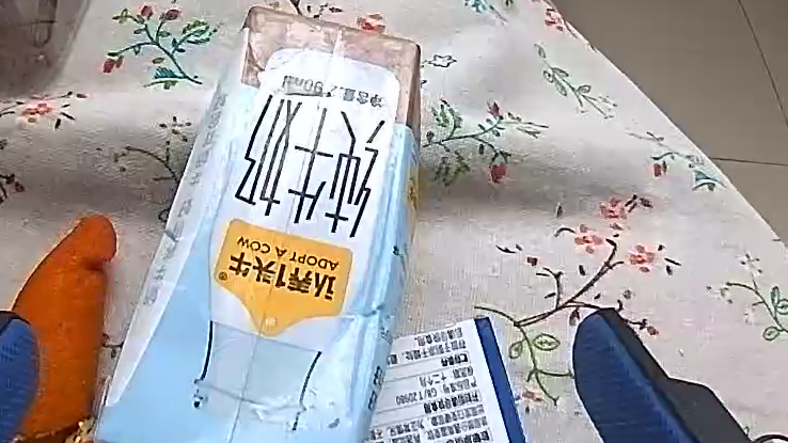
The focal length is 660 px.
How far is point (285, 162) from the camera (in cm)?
15.0
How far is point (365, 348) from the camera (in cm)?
12.8
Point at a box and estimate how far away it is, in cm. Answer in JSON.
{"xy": [253, 362], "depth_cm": 12.4}
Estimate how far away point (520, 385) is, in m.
0.167
